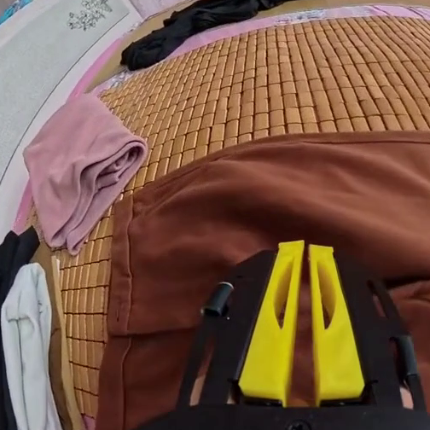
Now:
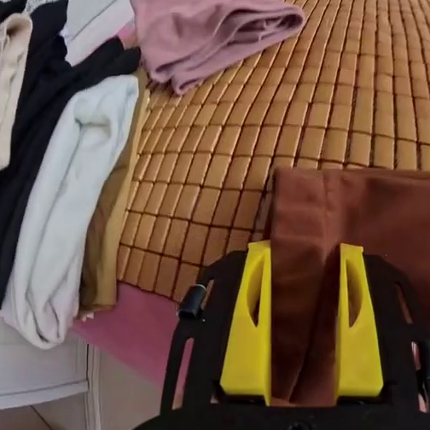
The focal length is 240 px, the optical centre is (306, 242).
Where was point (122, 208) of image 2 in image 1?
[67, 361]
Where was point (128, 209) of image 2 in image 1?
[71, 361]
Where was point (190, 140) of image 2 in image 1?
[89, 301]
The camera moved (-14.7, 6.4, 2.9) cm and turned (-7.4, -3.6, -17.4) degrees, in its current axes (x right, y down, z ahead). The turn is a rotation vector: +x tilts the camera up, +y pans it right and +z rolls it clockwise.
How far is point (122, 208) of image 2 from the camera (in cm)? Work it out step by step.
Match in image 1: (67, 361)
Lens distortion: too large to triangulate
Estimated depth ≈ 19.7 cm
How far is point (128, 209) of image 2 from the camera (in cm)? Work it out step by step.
Match in image 1: (71, 361)
Lens distortion: too large to triangulate
Estimated depth ≈ 20.4 cm
